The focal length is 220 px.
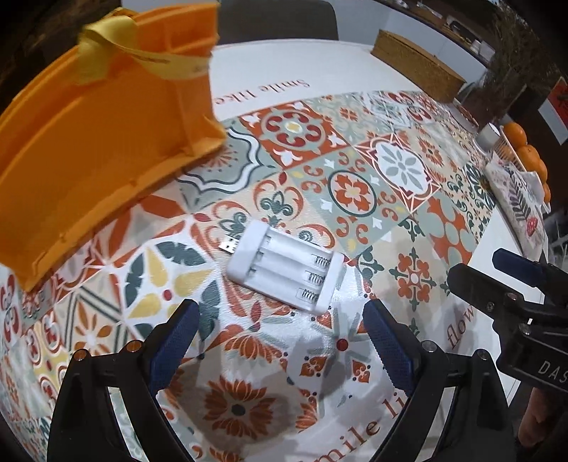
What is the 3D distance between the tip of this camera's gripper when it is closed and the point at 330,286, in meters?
0.037

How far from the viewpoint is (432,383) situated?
0.157 ft

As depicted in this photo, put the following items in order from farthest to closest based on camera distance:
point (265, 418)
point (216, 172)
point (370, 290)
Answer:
point (216, 172)
point (370, 290)
point (265, 418)

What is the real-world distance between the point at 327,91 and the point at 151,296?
0.342 m

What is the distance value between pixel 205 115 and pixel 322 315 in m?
0.195

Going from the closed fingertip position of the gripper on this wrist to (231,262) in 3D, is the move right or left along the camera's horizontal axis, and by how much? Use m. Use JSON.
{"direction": "left", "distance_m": 0.033}

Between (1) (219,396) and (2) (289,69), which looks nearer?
(1) (219,396)

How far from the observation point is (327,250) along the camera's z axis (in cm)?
17.3

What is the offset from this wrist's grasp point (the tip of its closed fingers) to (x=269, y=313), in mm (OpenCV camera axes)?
(-8, 17, 20)

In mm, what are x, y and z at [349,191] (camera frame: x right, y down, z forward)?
(65, -49, 199)

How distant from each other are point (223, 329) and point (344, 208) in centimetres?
14.3

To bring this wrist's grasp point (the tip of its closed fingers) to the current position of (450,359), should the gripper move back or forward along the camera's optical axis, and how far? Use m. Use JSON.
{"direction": "back", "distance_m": 0.074}

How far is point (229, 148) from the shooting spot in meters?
0.203

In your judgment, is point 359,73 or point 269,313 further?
point 359,73

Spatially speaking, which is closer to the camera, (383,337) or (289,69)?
(383,337)

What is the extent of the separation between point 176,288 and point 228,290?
0.131 ft

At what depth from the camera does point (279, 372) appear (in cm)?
13.6

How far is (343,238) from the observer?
17.9cm

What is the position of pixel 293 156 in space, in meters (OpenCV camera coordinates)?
(0.012, -0.085, 0.207)

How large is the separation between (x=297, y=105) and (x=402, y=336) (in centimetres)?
27.7

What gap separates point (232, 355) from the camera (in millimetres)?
136

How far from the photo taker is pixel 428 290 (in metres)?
0.171

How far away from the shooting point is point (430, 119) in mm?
300

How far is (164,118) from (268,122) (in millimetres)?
127

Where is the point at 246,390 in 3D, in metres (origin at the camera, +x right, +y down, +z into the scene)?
(-0.025, 0.105, 0.127)

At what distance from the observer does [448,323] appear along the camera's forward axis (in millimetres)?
161

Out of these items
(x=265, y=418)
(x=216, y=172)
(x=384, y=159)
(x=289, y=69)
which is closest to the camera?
(x=265, y=418)
